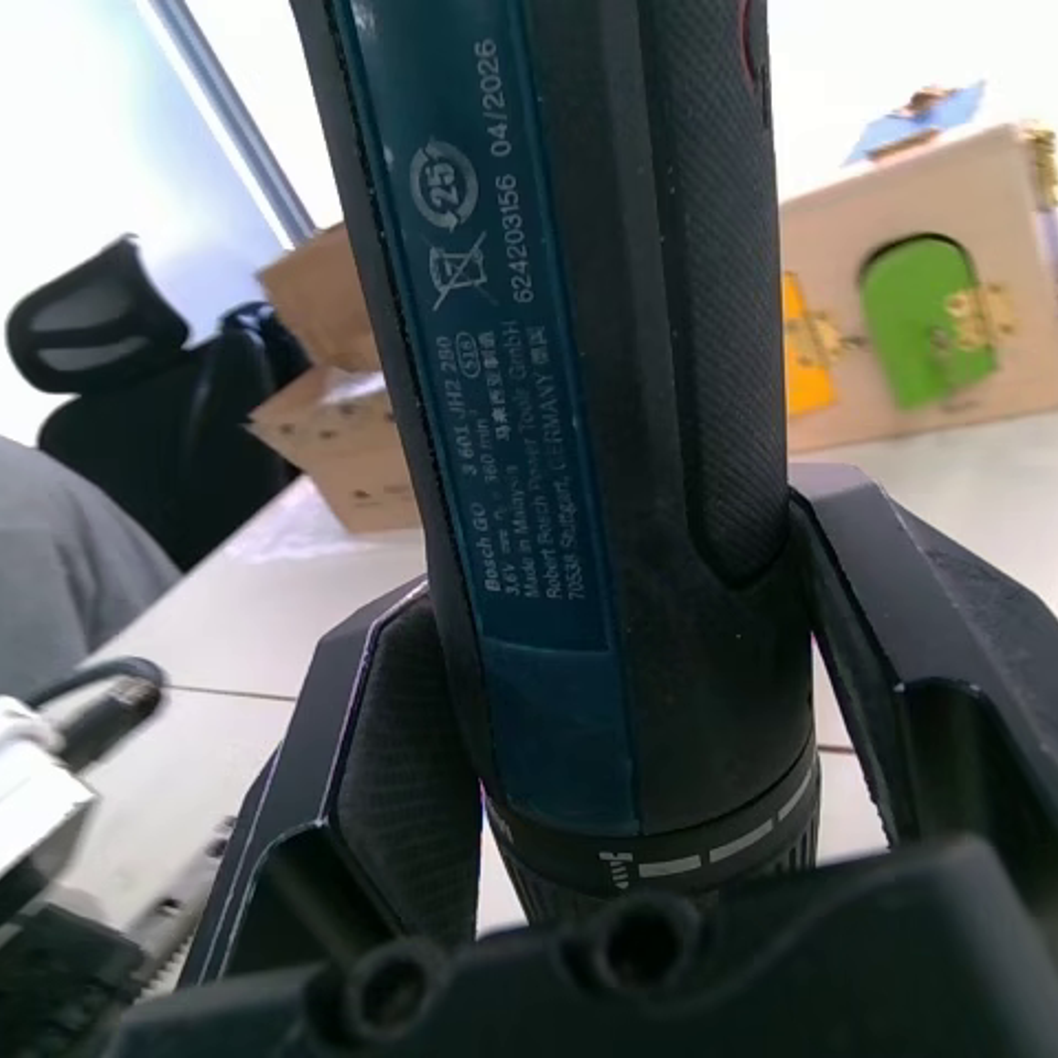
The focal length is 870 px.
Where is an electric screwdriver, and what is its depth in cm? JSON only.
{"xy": [554, 164], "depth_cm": 5.7}
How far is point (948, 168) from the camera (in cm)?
32.4
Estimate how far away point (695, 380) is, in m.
0.06
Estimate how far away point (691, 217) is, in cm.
6.0
